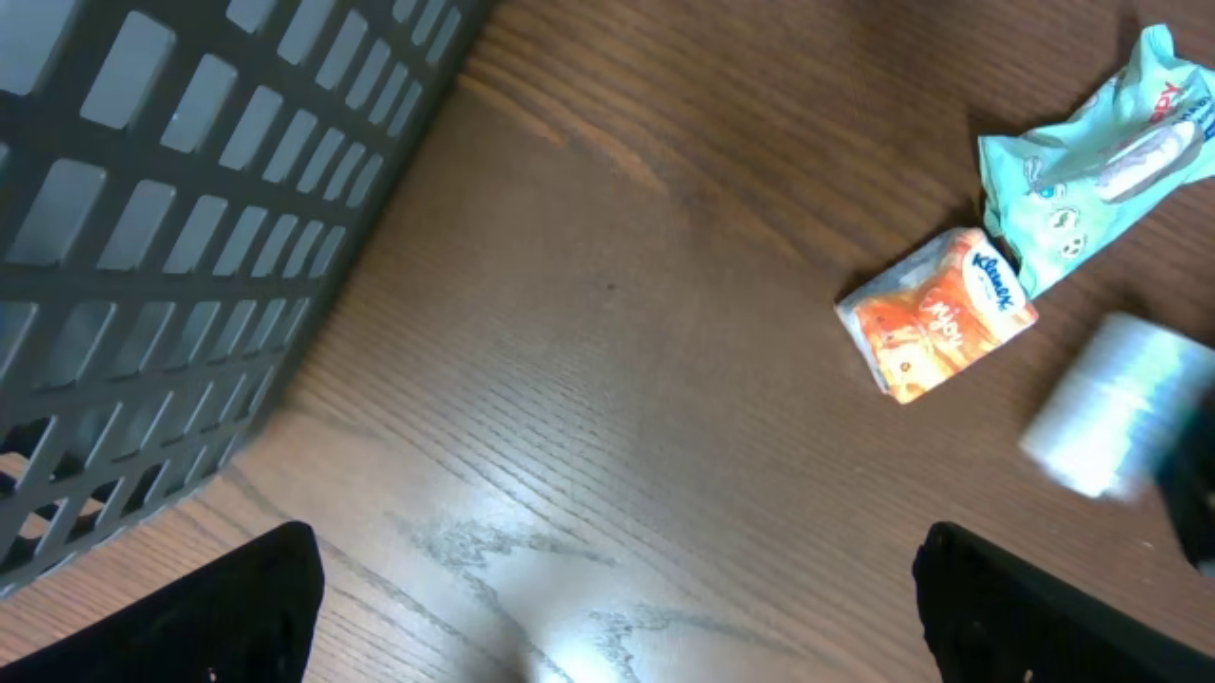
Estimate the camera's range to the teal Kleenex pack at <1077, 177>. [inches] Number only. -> 10.4
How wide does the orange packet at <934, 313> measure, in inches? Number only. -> 2.9
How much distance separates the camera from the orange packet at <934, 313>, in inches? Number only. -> 10.7
